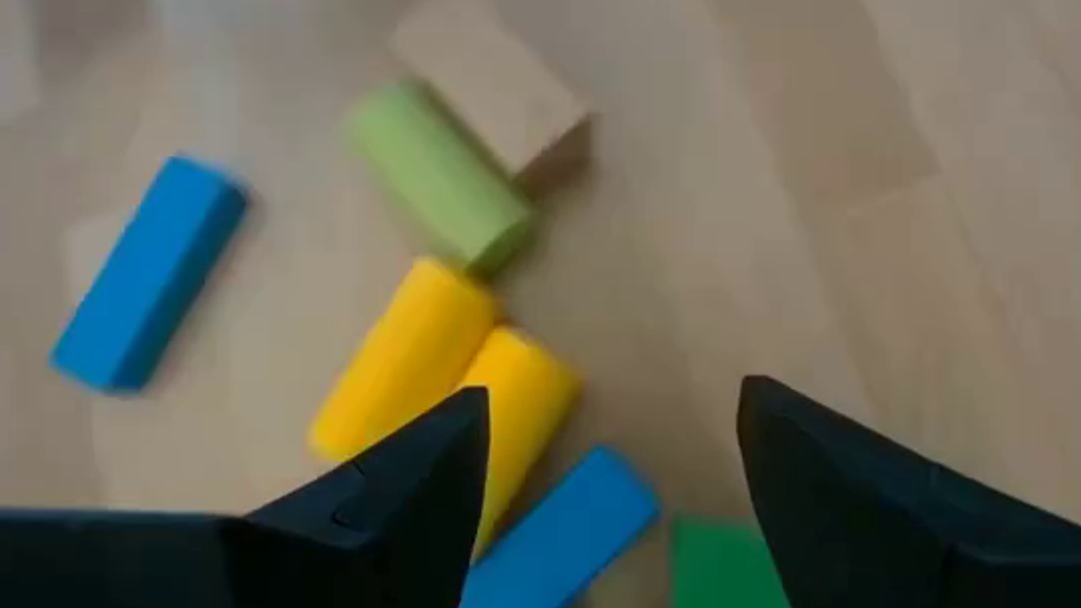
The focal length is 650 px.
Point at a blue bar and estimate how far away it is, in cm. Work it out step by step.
Position in the image: (127, 320)
Edge pixels: (89, 384), (216, 171)
Size in the image = sqrt((216 - 89)**2 + (384 - 171)**2) = 248 px
True size ~ 7.5 cm
Depth = focal length * true size / size in the image = 650 * 7.5 / 248 = 19.7 cm
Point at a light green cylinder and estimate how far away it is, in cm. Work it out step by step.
Position in the image: (434, 169)
Edge pixels: (406, 205), (474, 146)
Size in the image = sqrt((474 - 406)**2 + (205 - 146)**2) = 90 px
True size ~ 2.6 cm
Depth = focal length * true size / size in the image = 650 * 2.6 / 90 = 18.8 cm
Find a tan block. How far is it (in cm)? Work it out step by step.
Position in the image: (496, 85)
Edge pixels: (421, 4), (573, 167)
Size in the image = sqrt((573 - 421)**2 + (167 - 4)**2) = 223 px
True size ~ 6.7 cm
Depth = focal length * true size / size in the image = 650 * 6.7 / 223 = 19.5 cm
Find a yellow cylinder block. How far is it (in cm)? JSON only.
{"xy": [426, 340], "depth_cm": 17.9}
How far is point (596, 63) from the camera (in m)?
0.213
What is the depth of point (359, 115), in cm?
19.1
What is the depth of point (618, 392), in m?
0.195
